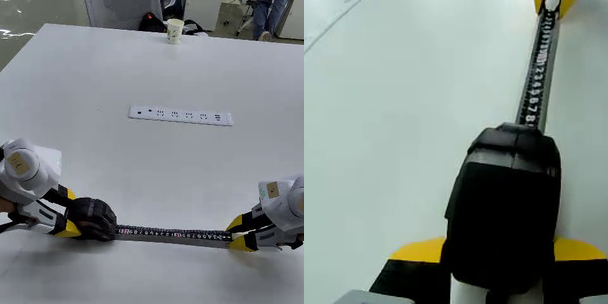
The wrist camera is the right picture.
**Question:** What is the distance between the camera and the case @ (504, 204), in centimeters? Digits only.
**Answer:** 8.7

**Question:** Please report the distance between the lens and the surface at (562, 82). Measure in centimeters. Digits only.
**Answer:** 22.3

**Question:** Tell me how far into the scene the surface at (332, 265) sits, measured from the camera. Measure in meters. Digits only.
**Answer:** 0.166

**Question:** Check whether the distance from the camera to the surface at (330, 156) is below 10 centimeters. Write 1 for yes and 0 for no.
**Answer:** 0

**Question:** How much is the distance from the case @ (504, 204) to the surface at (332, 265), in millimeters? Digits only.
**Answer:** 163

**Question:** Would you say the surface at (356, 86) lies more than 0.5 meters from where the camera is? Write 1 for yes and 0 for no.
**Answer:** 0

